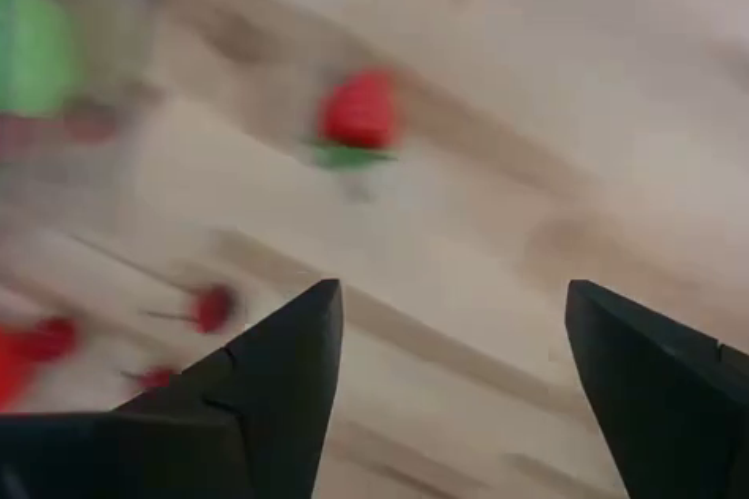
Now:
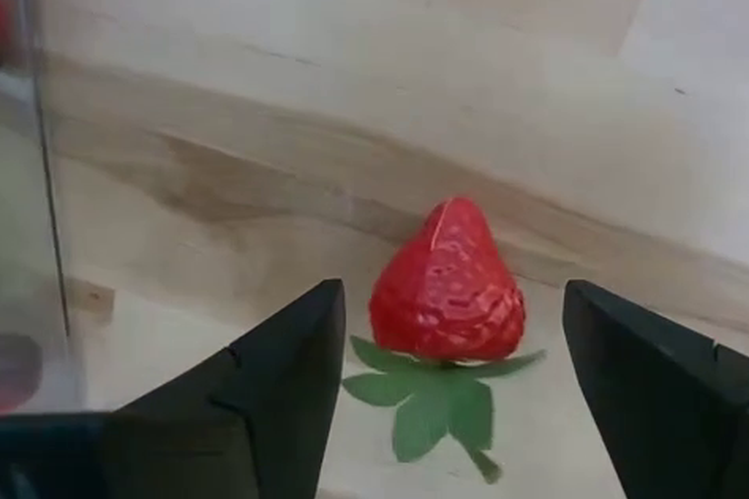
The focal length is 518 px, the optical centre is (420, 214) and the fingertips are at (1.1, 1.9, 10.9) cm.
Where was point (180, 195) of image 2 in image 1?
[217, 38]
